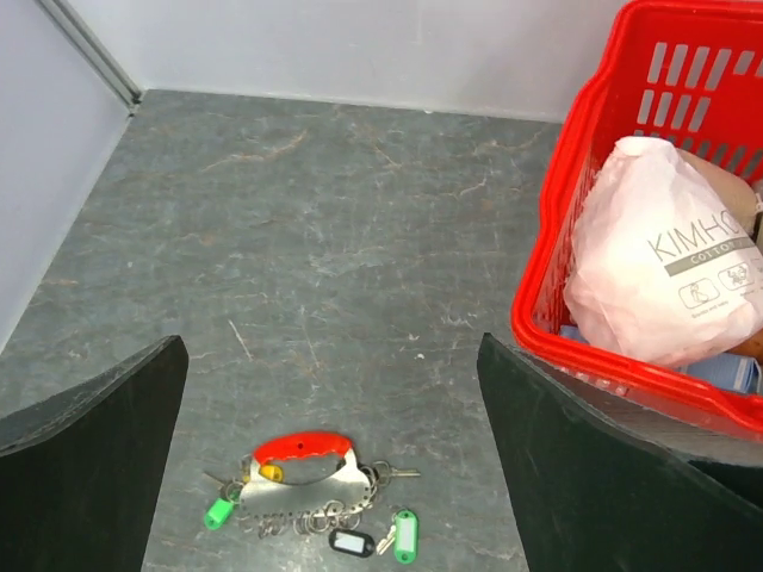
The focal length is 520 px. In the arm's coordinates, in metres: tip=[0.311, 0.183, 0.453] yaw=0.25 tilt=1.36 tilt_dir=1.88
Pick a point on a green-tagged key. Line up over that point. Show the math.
Green-tagged key: pixel (404, 547)
Spot straight below the gripper: (448, 488)
Error right in the image: about -0.049 m
Error up in the image: about -0.055 m
Image right, in the arm's axes = (cos(yaw), sin(yaw)) = (cos(0.25), sin(0.25)) = (0.969, 0.247)
Image up, in the arm's axes = (-sin(yaw), cos(yaw)) = (-0.247, 0.969)
Move = error right * image right + error up * image up = -0.049 * (0.969, 0.247) + (-0.055) * (-0.247, 0.969) = (-0.034, -0.065) m
Goal = tip + move = (0.311, 0.183) + (-0.034, -0.065) = (0.277, 0.118) m
Distance to move = sqrt((-0.034)^2 + (-0.065)^2) = 0.073 m
Already lined up (within 0.02 m)? 0.073 >= 0.02, so no
